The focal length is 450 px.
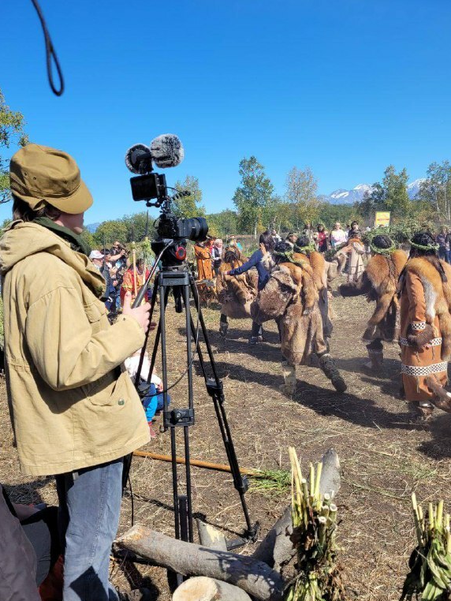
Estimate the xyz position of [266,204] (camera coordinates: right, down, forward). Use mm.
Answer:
(4945, -11449, 53451)

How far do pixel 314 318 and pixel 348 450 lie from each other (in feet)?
6.47

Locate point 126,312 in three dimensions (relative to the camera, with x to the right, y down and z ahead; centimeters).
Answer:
(-41, 5, 185)

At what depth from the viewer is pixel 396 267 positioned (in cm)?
693

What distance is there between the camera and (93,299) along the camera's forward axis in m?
1.79

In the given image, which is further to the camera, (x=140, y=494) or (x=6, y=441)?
(x=6, y=441)

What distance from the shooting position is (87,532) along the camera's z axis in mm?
1835

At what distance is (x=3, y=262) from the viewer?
1.65m

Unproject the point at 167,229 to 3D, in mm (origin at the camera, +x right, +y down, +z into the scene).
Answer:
(-311, -383, 2394)

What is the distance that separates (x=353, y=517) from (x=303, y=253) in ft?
13.9

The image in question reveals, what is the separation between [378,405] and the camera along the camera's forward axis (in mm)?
5489

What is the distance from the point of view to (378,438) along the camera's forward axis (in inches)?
181

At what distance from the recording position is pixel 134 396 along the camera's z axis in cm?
193

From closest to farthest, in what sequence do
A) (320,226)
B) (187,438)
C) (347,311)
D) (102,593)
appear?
(102,593)
(187,438)
(347,311)
(320,226)

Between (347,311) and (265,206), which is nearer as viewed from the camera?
(347,311)

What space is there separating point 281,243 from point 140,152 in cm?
459

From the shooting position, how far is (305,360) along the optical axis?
5.90 meters

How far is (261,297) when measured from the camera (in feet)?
20.1

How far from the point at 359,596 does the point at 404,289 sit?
10.1ft

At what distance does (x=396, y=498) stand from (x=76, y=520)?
2653mm

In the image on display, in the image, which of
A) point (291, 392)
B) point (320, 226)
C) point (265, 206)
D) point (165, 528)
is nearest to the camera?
point (165, 528)

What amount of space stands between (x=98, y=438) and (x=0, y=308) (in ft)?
19.4

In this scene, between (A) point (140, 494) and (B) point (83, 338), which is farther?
(A) point (140, 494)
